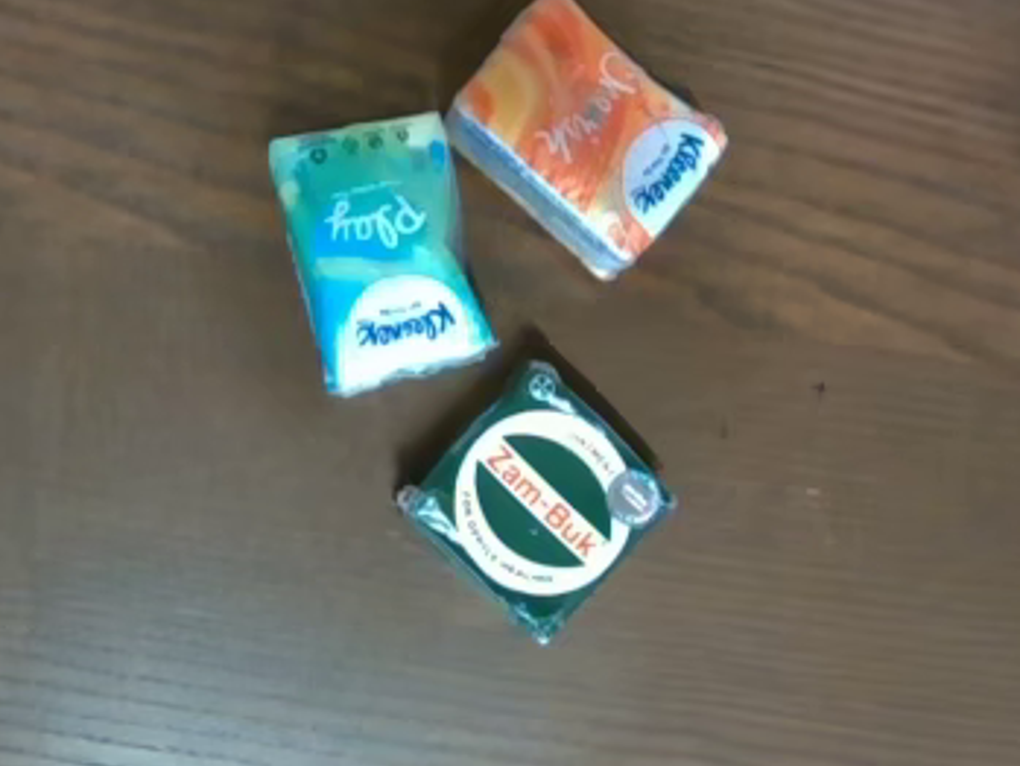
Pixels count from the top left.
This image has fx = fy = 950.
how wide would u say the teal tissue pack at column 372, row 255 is 4.9 cm
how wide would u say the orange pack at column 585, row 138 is 7.4 cm
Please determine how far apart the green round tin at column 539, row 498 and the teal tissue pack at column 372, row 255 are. 8.8 cm
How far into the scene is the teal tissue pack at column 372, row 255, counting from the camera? 27.4 cm
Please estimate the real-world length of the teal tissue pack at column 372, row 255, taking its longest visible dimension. 7.4 cm
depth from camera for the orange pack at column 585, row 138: 28.5 cm
